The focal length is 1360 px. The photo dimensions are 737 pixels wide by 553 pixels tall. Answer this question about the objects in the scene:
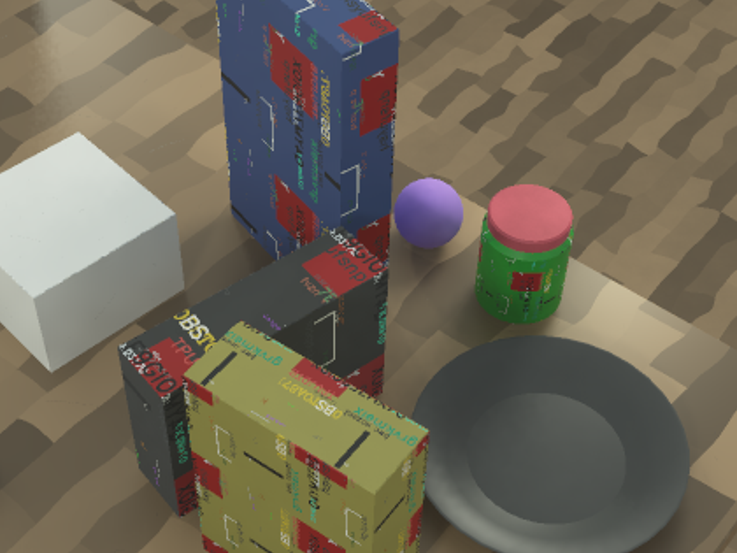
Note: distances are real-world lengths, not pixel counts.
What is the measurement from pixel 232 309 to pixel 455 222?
0.311 m

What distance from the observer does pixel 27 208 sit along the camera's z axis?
3.932 ft

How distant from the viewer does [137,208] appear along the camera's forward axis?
120.2 cm

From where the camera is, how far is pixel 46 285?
113.7 centimetres

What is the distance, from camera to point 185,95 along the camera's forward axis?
1.460m

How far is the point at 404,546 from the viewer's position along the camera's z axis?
968mm

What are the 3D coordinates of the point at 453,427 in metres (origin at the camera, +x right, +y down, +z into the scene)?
(0.073, 0.129, 1.159)

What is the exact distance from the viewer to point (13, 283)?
114.8 centimetres

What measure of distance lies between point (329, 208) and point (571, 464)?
0.298m

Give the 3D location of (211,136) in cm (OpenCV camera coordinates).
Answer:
(-16.4, -14.6, 141.7)

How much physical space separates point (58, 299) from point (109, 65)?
1.387 feet

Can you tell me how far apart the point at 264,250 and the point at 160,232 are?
0.138 m

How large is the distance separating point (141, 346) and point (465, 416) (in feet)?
0.998

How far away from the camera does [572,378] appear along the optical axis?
3.927ft

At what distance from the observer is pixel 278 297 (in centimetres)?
105.2

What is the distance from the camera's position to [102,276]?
1175 millimetres

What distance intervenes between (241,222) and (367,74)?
1.068 ft

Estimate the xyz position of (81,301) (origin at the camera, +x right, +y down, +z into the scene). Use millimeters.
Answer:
(-247, 21, 1174)
